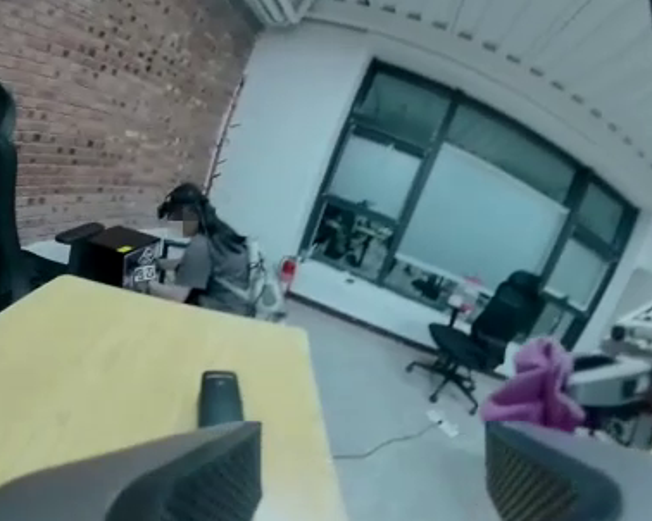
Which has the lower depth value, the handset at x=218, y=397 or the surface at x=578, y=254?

The handset at x=218, y=397

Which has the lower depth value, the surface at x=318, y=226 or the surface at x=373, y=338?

The surface at x=373, y=338

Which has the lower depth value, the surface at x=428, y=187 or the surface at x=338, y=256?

The surface at x=428, y=187

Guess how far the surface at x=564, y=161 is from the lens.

2.06 m

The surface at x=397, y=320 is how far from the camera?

2.42 m

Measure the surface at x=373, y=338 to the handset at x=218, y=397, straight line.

2.21 m

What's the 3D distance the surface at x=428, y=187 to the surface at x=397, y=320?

1.35 m

